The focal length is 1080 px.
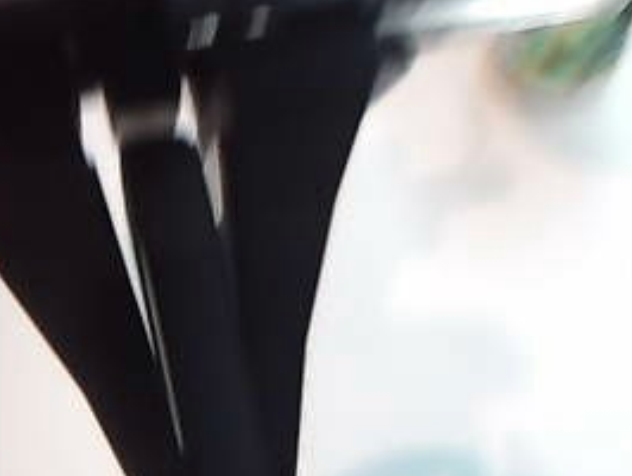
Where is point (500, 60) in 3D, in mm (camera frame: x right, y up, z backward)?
(87, 84, -507)

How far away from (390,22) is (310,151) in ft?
0.100

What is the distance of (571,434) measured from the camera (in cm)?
41.2

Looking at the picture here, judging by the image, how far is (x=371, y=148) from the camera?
0.502m

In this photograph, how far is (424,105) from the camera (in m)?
0.516

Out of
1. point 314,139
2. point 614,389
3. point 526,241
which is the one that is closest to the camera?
point 314,139

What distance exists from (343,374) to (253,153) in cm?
28.8

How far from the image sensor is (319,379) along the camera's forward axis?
43.2 centimetres

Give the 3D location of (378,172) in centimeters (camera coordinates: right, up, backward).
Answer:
(2.9, 3.0, -49.4)

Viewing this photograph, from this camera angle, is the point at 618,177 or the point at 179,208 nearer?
the point at 179,208

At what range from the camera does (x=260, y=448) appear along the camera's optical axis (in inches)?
5.45

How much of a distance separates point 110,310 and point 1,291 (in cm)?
33.0

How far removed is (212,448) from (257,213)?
0.115 feet

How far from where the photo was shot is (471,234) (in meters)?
0.470

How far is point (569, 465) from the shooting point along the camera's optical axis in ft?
1.327

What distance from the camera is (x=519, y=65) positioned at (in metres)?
0.491

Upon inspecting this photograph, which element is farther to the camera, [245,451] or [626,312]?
[626,312]

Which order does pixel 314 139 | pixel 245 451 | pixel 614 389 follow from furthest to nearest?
1. pixel 614 389
2. pixel 314 139
3. pixel 245 451

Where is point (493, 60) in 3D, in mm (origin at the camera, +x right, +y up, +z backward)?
(87, 87, -523)

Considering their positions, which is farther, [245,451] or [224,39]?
[224,39]

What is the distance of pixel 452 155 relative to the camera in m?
0.497
